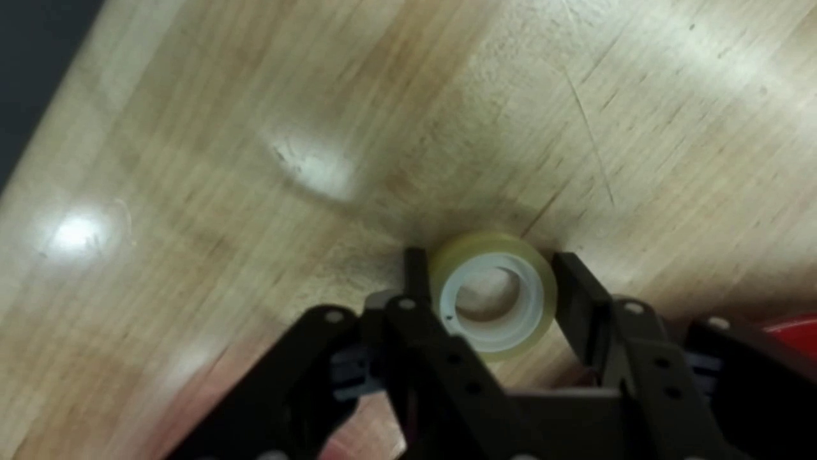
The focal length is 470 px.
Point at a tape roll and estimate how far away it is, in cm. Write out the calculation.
Location: (500, 337)
Edges: (451, 240), (536, 342)
Apparent size = √((536 - 451)² + (342 - 240)²) = 133 px
Physical size ≈ 4.7 cm
Distance = focal length · physical size / apparent size = 470 · 4.7 / 133 = 16.6 cm
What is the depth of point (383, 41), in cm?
13.9
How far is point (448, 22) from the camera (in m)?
0.139
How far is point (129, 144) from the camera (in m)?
0.142
